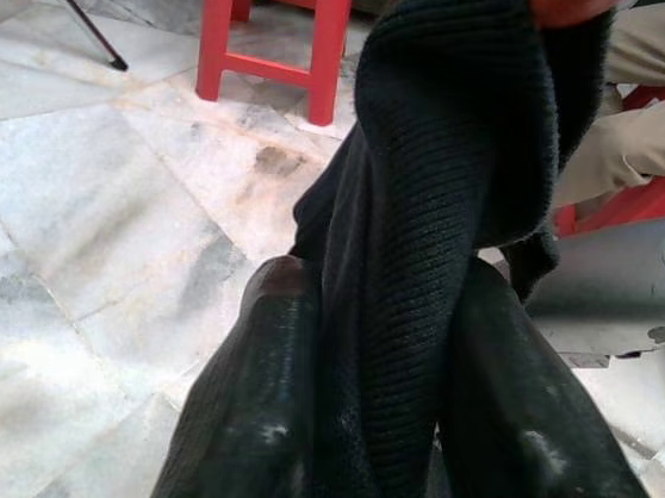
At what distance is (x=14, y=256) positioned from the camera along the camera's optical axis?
2.889 feet

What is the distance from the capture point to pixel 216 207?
3.304 feet

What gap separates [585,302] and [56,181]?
993 mm

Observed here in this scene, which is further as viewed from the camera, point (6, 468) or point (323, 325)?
point (6, 468)

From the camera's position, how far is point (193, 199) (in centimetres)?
100.7

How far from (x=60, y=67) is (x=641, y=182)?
4.052 ft

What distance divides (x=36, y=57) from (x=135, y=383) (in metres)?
0.841

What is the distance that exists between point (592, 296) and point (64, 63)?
1.249m

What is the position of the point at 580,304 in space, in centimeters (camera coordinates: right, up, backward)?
(17.0, -3.8, -32.7)

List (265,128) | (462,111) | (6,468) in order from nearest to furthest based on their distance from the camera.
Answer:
(462,111)
(6,468)
(265,128)

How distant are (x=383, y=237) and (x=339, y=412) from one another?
0.082 feet

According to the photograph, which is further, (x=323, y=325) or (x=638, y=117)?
(x=638, y=117)

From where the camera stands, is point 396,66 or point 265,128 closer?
point 396,66

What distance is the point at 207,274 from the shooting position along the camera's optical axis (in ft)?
3.038

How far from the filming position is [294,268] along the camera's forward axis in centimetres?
7.9

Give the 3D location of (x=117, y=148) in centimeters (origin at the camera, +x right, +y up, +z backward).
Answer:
(-46.3, 21.7, -104.2)

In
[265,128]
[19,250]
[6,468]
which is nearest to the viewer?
[6,468]

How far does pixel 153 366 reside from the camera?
823mm

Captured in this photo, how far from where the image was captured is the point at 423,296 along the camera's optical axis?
0.065 metres

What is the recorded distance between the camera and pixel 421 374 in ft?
0.216

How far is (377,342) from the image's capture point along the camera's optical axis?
0.219 feet

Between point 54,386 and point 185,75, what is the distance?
30.48 inches

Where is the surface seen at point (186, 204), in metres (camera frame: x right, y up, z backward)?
(-0.301, 0.091, -0.998)
